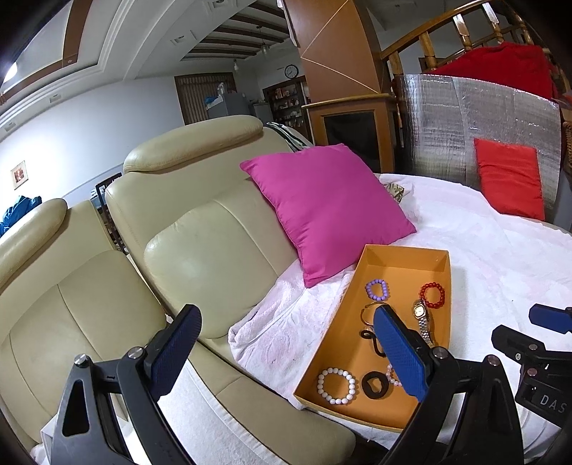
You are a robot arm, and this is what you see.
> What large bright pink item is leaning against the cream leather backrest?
A cushion
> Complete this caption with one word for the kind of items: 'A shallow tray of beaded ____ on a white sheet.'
Bracelets
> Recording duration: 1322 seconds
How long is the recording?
The recording is 1322 seconds long.
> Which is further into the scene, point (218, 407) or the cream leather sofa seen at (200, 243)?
the cream leather sofa seen at (200, 243)
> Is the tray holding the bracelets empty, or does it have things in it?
It has things in it
